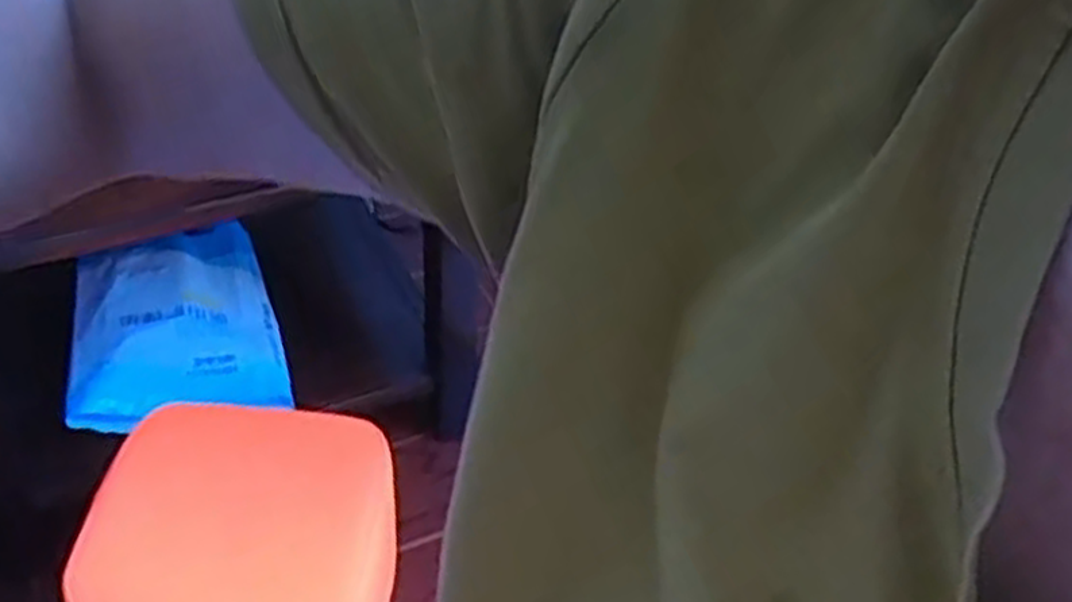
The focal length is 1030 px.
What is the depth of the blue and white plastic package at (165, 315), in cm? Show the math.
Edge pixels: (65, 391), (292, 391)
Physical span ≈ 26.0 cm
Span in pixels = 292 - 65 = 227 px
Distance = focal length × physical span / span in pixels = 1030 × 26.0 / 227 = 118.0 cm
